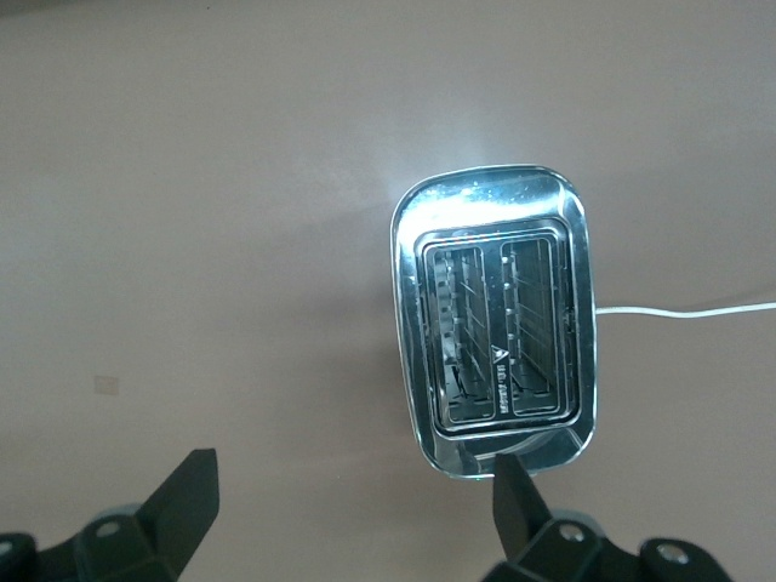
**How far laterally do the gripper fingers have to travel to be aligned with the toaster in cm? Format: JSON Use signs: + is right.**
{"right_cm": 9}

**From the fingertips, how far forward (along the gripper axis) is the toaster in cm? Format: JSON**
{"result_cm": 21}

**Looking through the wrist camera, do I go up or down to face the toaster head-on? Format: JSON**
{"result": "up"}

